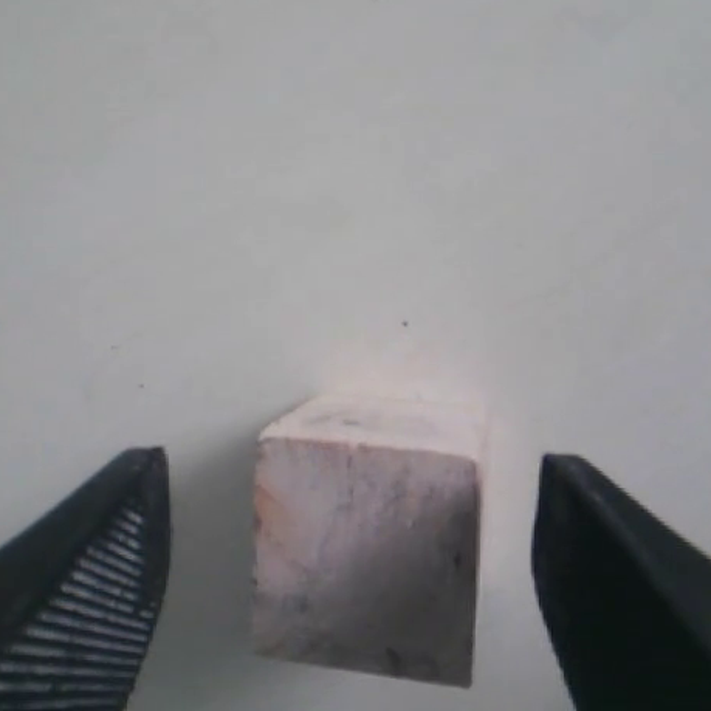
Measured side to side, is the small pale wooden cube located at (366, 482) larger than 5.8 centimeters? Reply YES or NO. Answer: NO
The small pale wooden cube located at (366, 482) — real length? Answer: 5 centimeters
